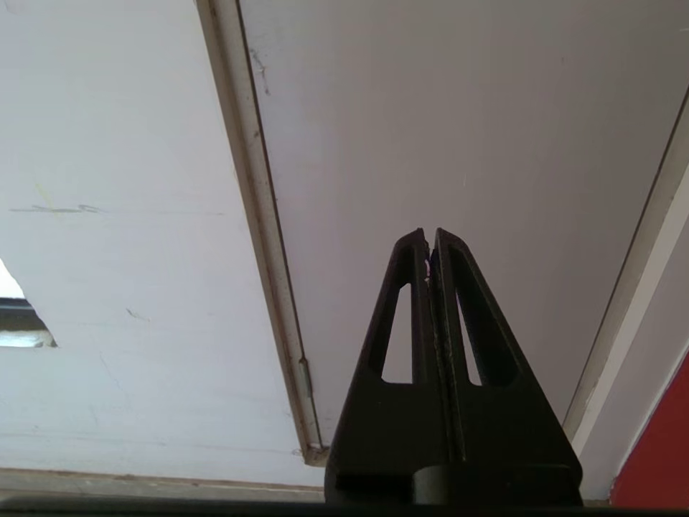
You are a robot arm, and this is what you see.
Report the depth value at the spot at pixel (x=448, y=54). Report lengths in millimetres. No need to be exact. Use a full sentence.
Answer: From the lens, the spot at pixel (x=448, y=54) is about 532 millimetres away.
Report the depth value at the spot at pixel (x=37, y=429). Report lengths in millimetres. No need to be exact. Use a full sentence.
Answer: From the lens, the spot at pixel (x=37, y=429) is about 1137 millimetres away.
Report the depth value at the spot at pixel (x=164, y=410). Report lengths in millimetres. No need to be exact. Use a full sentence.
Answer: From the lens, the spot at pixel (x=164, y=410) is about 1012 millimetres away.
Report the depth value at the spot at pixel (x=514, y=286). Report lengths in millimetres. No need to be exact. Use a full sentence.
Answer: From the lens, the spot at pixel (x=514, y=286) is about 718 millimetres away.
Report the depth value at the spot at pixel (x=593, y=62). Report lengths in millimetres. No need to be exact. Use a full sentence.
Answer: From the lens, the spot at pixel (x=593, y=62) is about 511 millimetres away.
